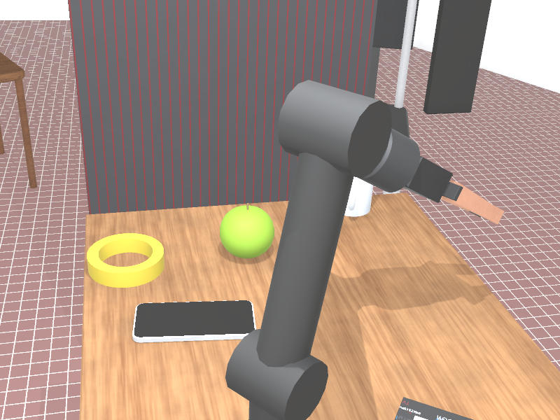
Tell me the distance between the phone @ (193, 320) and pixel (238, 376).
a: 0.21 m
b: 0.15 m
c: 0.29 m
c
In terms of depth, which comes first from the camera: the phone @ (193, 320) or pixel (238, 376)?
a: pixel (238, 376)
b: the phone @ (193, 320)
a
Which is nearer to us in this shot, pixel (188, 320) or pixel (40, 192)?
a: pixel (188, 320)
b: pixel (40, 192)
a
Looking at this photo, what's the depth of pixel (311, 344)?
a: 0.58 m
b: 0.32 m
a
Which is farther from the spot the photo was taken from, pixel (419, 415) or pixel (396, 200)?
a: pixel (419, 415)
b: pixel (396, 200)
b
What's the distance from my viewpoint to pixel (368, 197)?
a: 0.72 m
b: 1.14 m
b
Estimate how far pixel (40, 192) lies from pixel (311, 344) in the physical scene.
a: 4.06 m
b: 1.24 m
c: 2.25 m
d: 7.33 m
c
Find the distance between pixel (368, 197) and pixel (188, 320).
a: 0.24 m
b: 0.41 m
c: 0.08 m
d: 0.14 m
b
